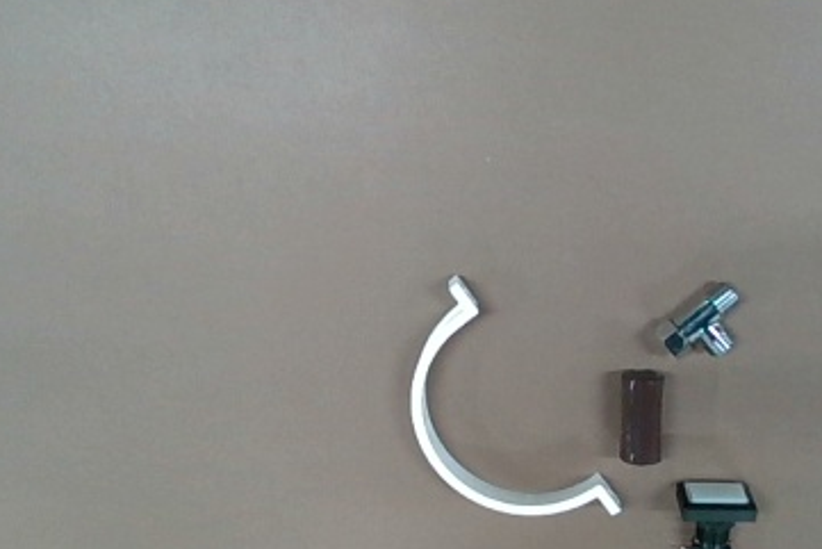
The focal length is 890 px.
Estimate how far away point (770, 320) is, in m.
0.60
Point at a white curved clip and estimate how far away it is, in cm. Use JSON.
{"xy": [477, 490], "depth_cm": 62.5}
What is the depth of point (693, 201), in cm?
59.1
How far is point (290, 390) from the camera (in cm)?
63.7
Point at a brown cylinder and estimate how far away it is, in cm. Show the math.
Location: (638, 383)
Edge pixels: (642, 370), (642, 463)
Apparent size = 463 - 370 = 93 px
Real size: about 6.4 cm
Distance = focal length * real size / apparent size = 890 * 6.4 / 93 = 61.2 cm
